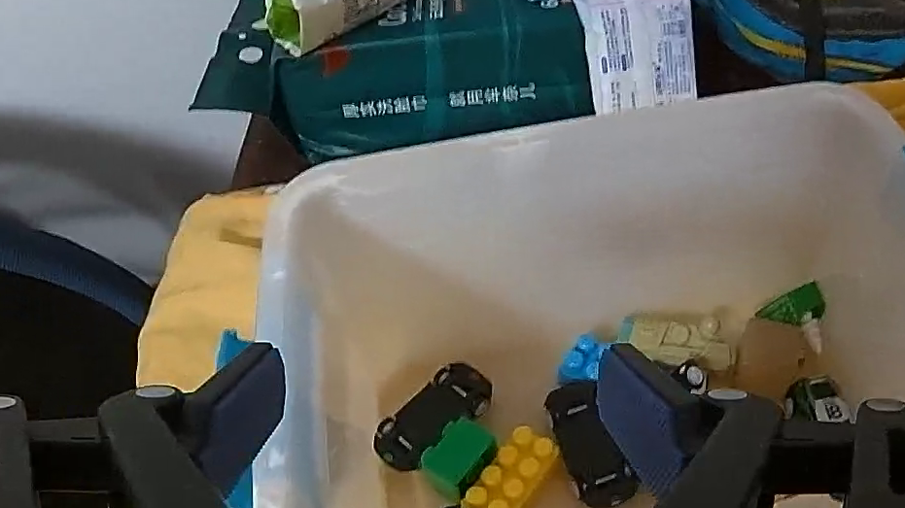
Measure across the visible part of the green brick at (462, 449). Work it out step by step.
Real size ≈ 3.6 cm
Edge pixels: (433, 486), (482, 425)
Size in pixels = √((482 − 433)² + (486 − 425)²) = 78 px
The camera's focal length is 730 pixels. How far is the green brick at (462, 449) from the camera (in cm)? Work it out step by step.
Distance = focal length × real size / size in pixels = 730 × 3.6 / 78 = 33.7 cm
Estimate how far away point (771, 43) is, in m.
0.470
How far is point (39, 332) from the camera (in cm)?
65.3
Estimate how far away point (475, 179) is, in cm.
30.5
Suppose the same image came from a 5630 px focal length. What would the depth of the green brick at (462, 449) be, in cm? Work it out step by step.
Distance = focal length × real size / size in pixels = 5630 × 3.6 / 78 = 259.8 cm
